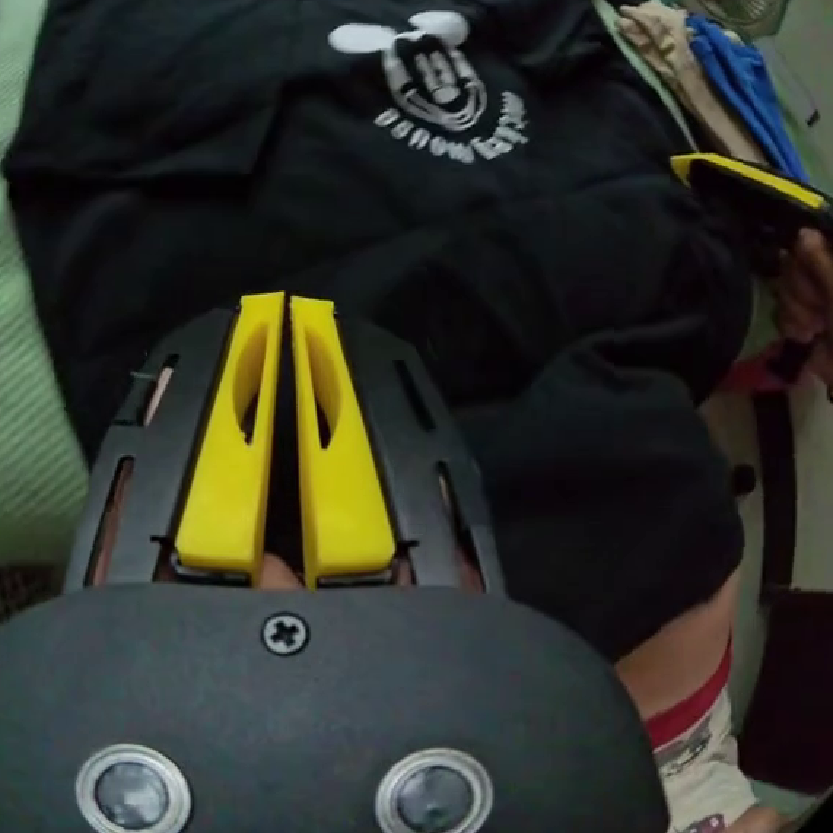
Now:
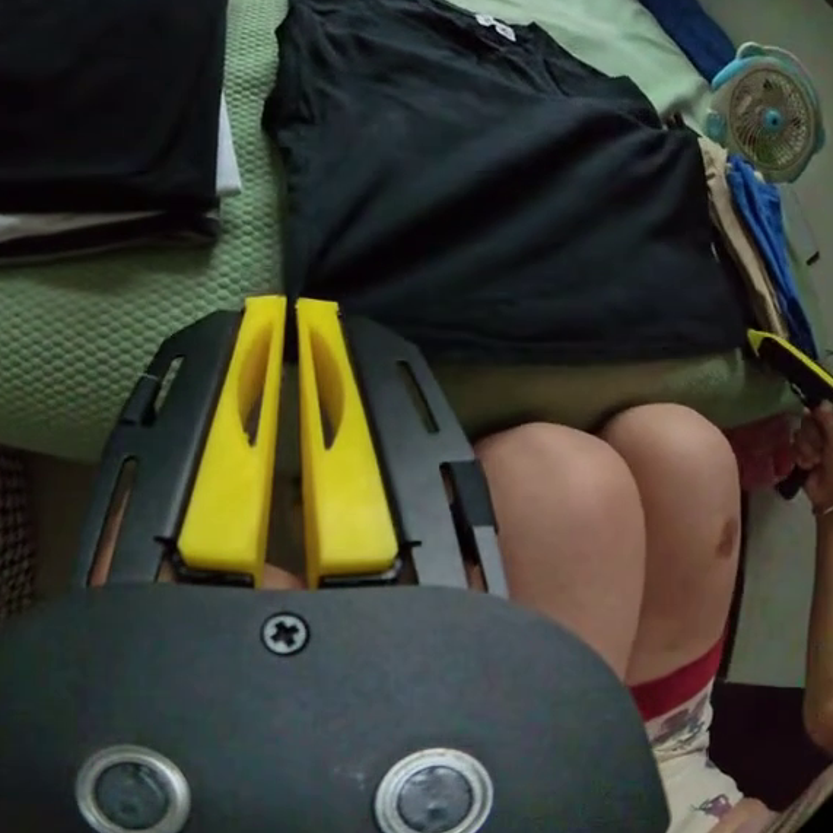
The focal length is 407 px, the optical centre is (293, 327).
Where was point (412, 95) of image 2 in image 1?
[184, 81]
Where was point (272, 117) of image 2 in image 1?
[20, 184]
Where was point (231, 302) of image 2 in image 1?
[4, 420]
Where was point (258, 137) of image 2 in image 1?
[4, 221]
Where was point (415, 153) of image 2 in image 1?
[184, 162]
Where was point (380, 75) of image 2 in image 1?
[141, 72]
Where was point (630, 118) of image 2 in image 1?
[539, 0]
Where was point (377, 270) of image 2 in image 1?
[141, 342]
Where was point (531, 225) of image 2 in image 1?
[373, 201]
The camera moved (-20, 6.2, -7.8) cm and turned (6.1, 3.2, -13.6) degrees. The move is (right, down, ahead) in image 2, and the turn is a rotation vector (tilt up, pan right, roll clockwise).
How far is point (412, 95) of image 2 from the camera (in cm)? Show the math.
Match in image 1: (184, 81)
Lens distortion: too large to triangulate
Estimated depth ≈ 41.3 cm
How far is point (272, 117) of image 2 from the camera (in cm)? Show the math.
Match in image 1: (20, 184)
Lens distortion: too large to triangulate
Estimated depth ≈ 36.0 cm
